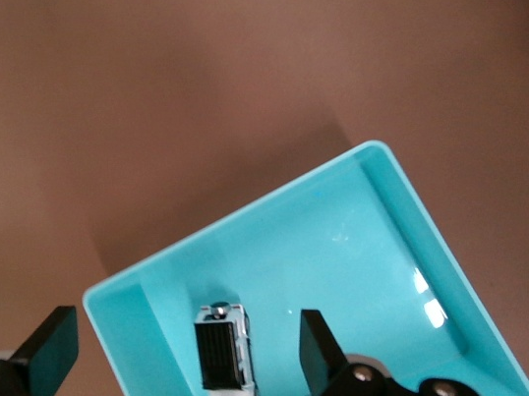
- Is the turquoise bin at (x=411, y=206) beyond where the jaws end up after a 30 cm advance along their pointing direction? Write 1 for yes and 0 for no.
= 0
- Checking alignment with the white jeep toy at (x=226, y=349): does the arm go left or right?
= right
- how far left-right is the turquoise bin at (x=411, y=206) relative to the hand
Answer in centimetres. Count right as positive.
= 17.2
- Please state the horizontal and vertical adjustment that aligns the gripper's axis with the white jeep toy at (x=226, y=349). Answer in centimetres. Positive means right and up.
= 2.3, -13.7
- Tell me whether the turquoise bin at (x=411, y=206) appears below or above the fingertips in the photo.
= above
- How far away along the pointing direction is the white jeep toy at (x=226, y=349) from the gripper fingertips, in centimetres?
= 20.4
